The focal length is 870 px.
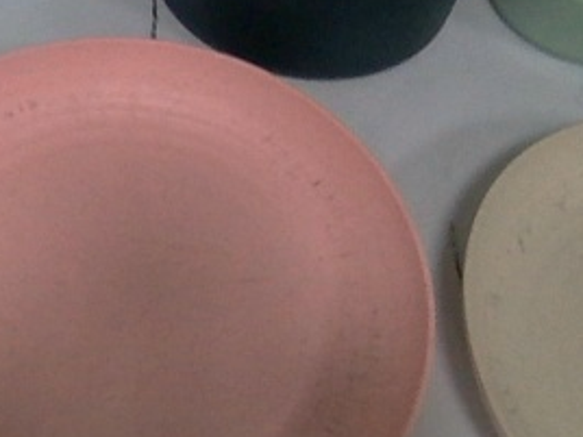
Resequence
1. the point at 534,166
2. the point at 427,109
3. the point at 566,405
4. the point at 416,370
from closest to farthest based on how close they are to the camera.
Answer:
the point at 416,370, the point at 566,405, the point at 534,166, the point at 427,109

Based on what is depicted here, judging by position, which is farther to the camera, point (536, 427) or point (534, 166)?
point (534, 166)

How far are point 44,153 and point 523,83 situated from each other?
0.238 m

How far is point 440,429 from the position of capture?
33.6 cm

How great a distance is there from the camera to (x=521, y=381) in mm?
345

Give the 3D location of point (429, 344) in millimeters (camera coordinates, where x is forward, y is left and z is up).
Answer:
(318, -47, -44)

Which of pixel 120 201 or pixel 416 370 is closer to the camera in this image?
pixel 416 370

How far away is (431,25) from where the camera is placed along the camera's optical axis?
0.425 meters

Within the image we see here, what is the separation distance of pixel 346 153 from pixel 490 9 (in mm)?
159

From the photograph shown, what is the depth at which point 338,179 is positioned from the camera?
364 mm

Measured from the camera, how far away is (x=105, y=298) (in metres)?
0.327

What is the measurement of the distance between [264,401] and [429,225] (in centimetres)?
11.6

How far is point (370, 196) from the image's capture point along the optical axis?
35.7cm

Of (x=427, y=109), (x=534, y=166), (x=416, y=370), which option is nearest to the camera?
(x=416, y=370)

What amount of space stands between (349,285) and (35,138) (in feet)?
0.468

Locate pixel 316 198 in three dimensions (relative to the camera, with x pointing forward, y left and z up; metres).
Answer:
(0.365, -0.009, 0.008)

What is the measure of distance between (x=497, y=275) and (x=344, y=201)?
0.067m

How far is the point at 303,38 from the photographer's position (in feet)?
1.287

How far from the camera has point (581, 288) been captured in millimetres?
376

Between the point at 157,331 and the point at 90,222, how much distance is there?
5.4cm

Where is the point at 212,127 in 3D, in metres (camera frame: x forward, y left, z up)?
(0.377, 0.035, 0.040)

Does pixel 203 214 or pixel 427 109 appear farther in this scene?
pixel 427 109

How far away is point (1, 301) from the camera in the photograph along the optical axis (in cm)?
31.5
